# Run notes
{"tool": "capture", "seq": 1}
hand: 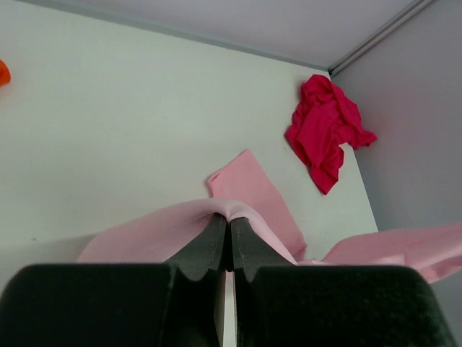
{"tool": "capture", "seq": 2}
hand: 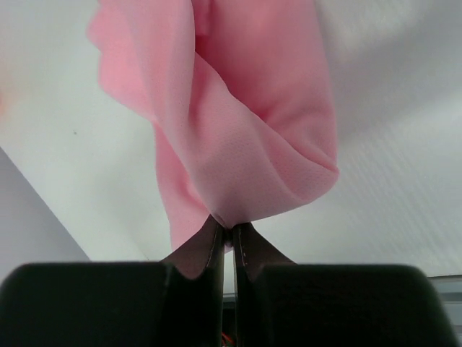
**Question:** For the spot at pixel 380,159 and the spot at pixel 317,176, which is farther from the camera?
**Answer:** spot at pixel 380,159

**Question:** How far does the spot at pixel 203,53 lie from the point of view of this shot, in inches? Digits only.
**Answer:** 7.2

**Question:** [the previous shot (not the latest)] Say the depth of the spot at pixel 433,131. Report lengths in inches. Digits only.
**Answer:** 29.9

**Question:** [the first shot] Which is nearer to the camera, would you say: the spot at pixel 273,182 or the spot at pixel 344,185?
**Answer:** spot at pixel 273,182

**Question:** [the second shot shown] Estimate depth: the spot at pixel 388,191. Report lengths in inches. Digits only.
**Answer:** 7.1

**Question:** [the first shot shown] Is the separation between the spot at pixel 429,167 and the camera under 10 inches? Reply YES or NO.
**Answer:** NO

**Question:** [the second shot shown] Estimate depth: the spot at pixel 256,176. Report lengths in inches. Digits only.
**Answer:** 5.0

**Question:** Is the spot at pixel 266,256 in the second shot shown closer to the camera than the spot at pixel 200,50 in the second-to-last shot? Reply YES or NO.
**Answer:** YES

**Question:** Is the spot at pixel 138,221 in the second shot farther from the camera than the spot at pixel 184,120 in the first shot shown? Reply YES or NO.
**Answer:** NO

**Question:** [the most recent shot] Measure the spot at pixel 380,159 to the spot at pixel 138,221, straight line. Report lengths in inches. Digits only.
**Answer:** 11.8

